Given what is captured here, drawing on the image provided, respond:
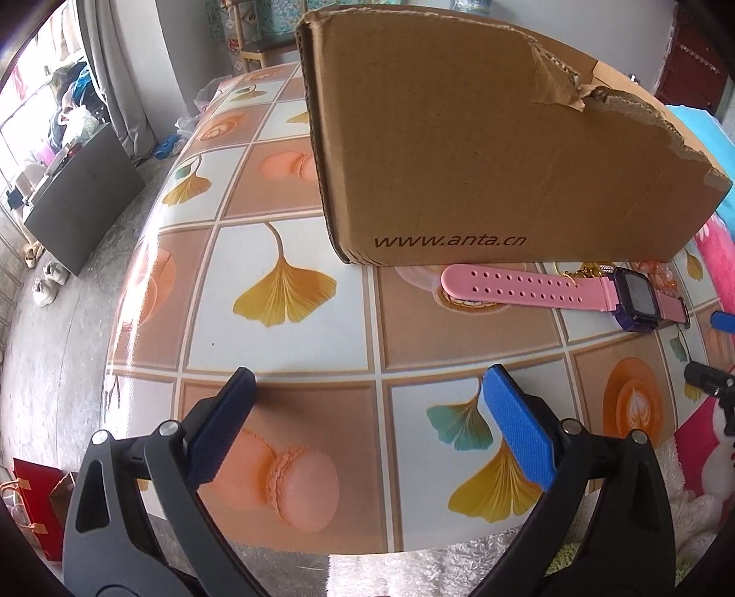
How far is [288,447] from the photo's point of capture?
101 millimetres

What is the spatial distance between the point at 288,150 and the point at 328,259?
0.120m

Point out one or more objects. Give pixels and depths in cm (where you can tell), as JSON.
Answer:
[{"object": "dark cabinet", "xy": [78, 202]}, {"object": "pink-strapped watch", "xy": [564, 290], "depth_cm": 13.4}, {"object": "brown cardboard box", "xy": [482, 152], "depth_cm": 8.1}, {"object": "patterned table", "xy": [285, 340], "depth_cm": 12.5}, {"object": "thin gold chain", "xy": [583, 273]}]

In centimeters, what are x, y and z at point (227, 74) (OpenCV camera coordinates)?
(-85.0, -130.1, 114.7)

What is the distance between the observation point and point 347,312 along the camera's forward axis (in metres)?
0.133

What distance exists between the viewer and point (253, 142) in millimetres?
212

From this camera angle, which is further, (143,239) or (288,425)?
(143,239)

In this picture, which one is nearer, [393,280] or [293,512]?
[293,512]

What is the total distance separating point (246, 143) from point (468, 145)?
8.42 inches

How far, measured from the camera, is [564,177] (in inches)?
3.34

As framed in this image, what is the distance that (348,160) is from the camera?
0.085 m

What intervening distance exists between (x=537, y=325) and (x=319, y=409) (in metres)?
0.115

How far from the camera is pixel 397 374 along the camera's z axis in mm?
118

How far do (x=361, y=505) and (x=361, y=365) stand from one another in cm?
6.2

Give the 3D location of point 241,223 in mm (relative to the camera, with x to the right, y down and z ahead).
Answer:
(-81, -43, 162)

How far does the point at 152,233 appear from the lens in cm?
16.2

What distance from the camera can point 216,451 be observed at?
69 millimetres
